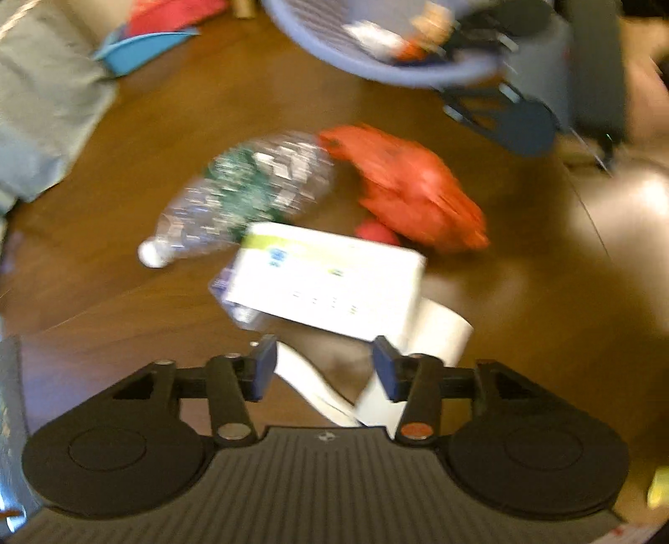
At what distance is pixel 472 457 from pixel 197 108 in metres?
0.518

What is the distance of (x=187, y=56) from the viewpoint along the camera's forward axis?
475 mm

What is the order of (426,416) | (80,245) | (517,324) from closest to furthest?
(426,416)
(517,324)
(80,245)

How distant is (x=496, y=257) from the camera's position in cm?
27.0

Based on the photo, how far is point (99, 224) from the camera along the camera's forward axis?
0.376 metres

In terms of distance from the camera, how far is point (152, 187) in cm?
37.0

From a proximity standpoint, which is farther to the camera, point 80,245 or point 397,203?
point 80,245

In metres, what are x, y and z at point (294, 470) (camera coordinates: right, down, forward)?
(-0.007, 0.037, 0.050)

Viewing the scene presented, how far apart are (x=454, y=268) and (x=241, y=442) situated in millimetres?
257

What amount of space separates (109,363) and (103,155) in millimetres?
382

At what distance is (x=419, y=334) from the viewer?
22.7cm

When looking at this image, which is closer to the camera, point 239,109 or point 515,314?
point 515,314

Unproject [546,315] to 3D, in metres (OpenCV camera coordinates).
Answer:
(0.202, 0.040, 0.245)

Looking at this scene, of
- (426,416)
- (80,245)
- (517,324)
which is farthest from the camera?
(80,245)

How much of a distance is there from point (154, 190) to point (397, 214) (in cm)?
32.7

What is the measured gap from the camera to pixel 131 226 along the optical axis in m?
0.358

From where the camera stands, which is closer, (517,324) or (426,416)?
(426,416)

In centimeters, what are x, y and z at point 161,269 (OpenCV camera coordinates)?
(-20.2, -0.5, 32.7)

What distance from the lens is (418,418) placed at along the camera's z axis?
67 mm

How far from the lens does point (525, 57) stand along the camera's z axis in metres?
0.137

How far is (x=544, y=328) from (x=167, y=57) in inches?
32.38

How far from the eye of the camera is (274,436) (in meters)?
0.060

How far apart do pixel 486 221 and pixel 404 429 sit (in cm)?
27.1
